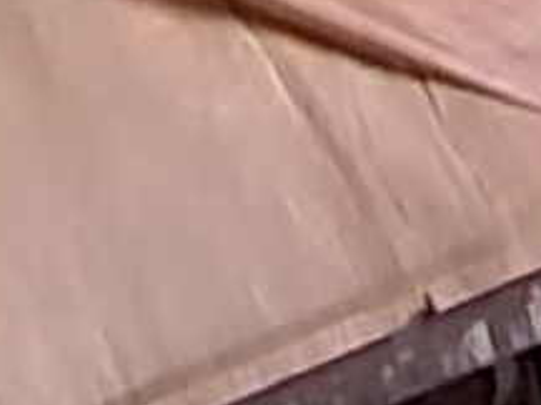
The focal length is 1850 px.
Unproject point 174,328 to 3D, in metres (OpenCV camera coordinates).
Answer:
(-0.035, 0.047, 0.695)

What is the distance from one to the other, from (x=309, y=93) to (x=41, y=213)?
10.9cm

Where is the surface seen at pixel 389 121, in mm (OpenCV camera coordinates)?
(45, -31, 698)

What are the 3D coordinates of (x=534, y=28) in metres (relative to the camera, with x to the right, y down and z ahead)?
(0.100, -0.066, 0.696)

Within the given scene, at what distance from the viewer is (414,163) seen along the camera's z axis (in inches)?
27.34

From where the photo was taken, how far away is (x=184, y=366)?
69.5 centimetres

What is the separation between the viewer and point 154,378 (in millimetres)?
693

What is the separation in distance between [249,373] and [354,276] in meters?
0.05

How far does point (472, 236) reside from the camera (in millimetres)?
689

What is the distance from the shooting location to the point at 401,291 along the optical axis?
2.261 ft

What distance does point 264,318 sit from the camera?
69.3 cm

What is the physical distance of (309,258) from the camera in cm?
69.5

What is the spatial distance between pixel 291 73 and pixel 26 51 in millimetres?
101

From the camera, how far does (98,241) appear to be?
701 millimetres

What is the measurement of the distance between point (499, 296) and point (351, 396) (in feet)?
0.22

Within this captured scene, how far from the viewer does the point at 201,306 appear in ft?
2.28
